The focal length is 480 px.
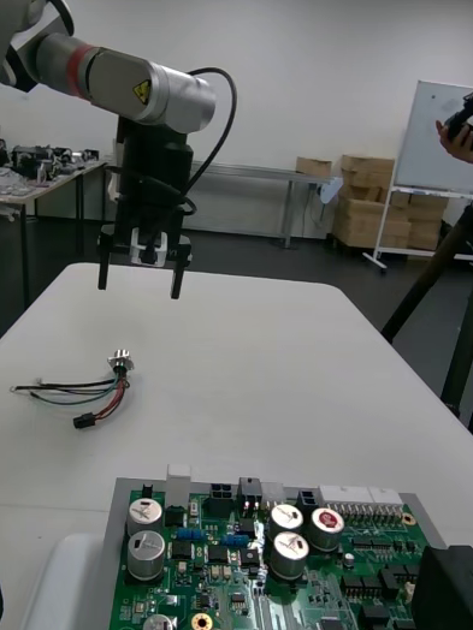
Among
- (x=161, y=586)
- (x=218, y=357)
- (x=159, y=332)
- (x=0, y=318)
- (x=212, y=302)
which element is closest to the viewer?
(x=161, y=586)

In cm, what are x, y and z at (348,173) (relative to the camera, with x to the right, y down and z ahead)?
(116.9, -148.2, 506.9)

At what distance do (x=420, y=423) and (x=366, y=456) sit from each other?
14.0 cm

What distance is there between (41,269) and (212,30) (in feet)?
9.558

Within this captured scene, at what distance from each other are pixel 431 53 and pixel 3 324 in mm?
4788

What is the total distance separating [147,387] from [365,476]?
0.314 meters

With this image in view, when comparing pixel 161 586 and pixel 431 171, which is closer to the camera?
pixel 161 586

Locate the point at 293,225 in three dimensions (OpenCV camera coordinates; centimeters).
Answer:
(63.8, -101.7, 545.9)

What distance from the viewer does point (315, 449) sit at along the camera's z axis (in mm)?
586

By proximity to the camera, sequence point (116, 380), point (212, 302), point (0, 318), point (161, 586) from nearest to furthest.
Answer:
point (161, 586) < point (116, 380) < point (212, 302) < point (0, 318)

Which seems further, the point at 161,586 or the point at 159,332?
the point at 159,332

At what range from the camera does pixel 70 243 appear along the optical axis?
4.400 meters

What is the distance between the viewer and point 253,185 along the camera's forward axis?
17.019ft

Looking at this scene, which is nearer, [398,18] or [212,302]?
[212,302]

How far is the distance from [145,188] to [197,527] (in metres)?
0.417

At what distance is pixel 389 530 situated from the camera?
0.273 metres

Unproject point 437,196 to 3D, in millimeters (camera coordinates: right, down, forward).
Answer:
(2059, -1216, 4986)

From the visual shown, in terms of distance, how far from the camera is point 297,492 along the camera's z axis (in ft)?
0.965

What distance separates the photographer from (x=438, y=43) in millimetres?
4849

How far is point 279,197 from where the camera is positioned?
525.7 centimetres

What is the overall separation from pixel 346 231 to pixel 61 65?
476.8 cm

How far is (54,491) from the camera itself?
451 millimetres

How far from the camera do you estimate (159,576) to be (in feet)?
0.726
